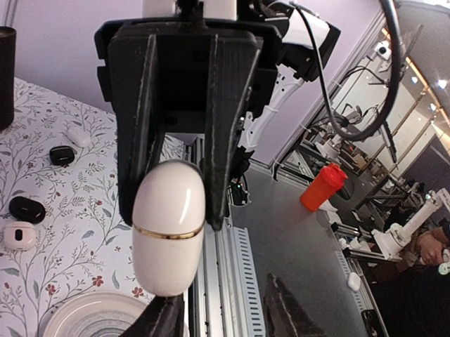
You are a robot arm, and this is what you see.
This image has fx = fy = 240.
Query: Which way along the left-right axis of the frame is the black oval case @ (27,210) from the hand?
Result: Left.
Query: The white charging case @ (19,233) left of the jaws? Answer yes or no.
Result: Yes.
